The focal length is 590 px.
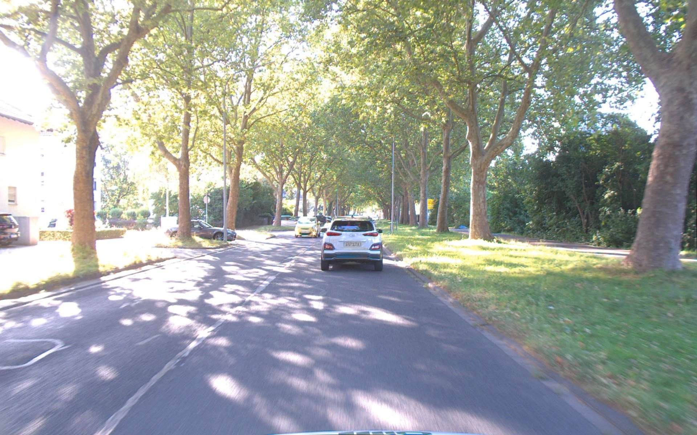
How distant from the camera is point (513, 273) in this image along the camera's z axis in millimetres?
13515

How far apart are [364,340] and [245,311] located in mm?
2925

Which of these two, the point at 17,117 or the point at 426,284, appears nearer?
the point at 426,284

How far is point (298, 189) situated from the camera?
3098 inches

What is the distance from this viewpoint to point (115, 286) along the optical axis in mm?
12758

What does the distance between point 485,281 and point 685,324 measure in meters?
5.10

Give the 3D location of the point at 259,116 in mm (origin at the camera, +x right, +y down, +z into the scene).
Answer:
(-7000, -6875, 43294)

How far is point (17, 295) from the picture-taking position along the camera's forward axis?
425 inches

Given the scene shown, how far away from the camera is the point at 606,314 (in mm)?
7945

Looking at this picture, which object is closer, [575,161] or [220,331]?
[220,331]

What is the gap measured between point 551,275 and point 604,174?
676 inches

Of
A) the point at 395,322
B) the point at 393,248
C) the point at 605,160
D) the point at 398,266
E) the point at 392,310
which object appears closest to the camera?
the point at 395,322

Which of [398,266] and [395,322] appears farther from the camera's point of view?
[398,266]

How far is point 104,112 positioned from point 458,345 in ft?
47.0

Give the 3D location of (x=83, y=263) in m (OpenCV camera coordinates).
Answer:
(-7.38, 1.30, 15.99)

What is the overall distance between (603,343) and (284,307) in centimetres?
532

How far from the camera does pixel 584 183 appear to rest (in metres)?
30.7

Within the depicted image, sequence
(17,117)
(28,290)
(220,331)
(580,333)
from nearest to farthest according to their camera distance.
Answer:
(580,333)
(220,331)
(28,290)
(17,117)

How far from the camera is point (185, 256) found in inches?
859

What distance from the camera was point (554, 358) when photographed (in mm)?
5995

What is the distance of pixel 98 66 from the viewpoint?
1825 centimetres

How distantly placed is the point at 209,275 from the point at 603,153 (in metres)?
21.3

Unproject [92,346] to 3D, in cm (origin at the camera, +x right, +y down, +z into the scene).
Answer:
(-312, 150, 698)
